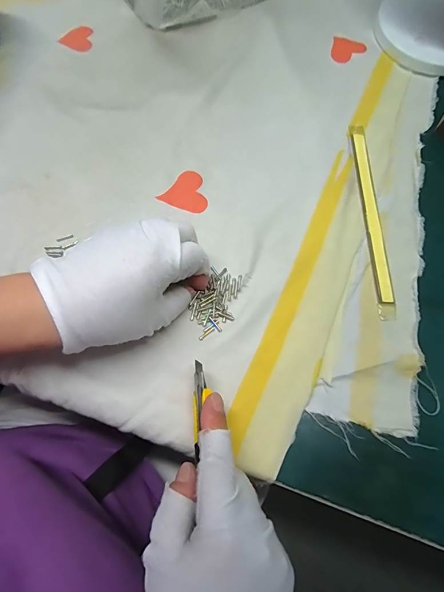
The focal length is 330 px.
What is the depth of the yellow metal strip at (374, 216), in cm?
31.2
